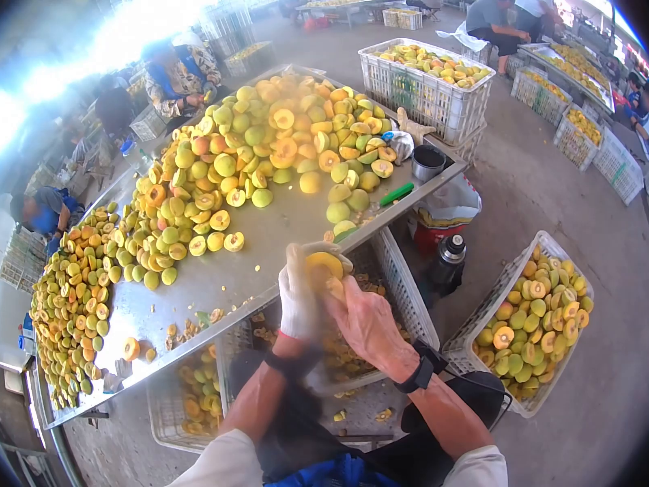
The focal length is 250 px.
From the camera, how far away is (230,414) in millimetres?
324

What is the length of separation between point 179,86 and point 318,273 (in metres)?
1.504

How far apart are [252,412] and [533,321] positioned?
755 mm

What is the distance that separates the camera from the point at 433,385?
27.7cm

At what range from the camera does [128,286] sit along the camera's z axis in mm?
678

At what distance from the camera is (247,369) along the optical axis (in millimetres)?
403

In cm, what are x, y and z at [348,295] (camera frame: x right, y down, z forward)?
(3.3, 7.0, 33.1)

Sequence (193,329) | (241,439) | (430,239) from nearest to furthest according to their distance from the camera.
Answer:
(241,439) < (193,329) < (430,239)

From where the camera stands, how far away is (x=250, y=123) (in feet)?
2.234

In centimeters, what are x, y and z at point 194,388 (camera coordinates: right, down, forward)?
(-50.0, 56.0, 74.6)

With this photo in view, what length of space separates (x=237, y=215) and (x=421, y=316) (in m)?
0.606

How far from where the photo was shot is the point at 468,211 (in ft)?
2.527

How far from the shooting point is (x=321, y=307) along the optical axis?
1.116ft

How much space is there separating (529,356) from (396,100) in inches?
43.54

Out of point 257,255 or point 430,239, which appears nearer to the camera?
point 257,255

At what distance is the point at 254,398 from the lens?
1.071 ft

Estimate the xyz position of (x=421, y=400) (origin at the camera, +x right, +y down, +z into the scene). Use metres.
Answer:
(0.135, 0.215, 0.273)

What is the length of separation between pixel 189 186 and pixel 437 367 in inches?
32.53

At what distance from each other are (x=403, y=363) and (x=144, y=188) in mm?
1018

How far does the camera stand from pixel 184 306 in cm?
60.2

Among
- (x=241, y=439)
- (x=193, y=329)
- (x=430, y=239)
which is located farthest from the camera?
(x=430, y=239)
